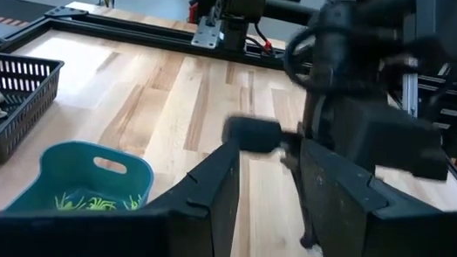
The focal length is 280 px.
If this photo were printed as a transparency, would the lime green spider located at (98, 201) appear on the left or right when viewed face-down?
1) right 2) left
1

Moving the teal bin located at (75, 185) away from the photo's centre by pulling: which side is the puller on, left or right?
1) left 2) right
1

